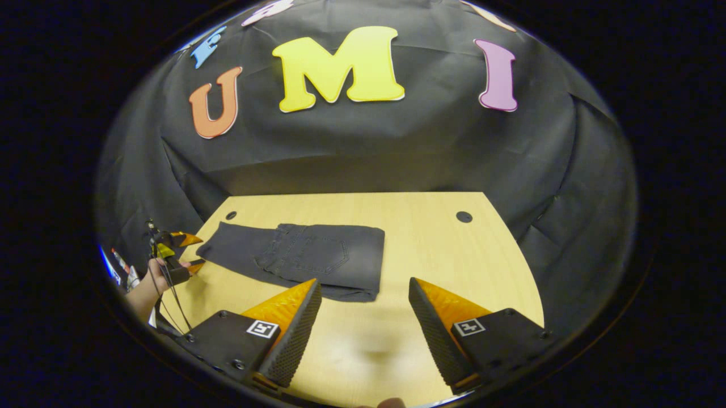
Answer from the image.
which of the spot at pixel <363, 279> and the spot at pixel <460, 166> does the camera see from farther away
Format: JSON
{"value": "spot at pixel <460, 166>"}

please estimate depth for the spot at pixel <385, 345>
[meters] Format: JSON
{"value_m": 0.255}

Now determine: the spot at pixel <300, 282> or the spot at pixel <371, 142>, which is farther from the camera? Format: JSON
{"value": "spot at pixel <371, 142>"}

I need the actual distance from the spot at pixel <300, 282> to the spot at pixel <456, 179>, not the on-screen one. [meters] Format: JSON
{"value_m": 0.626}

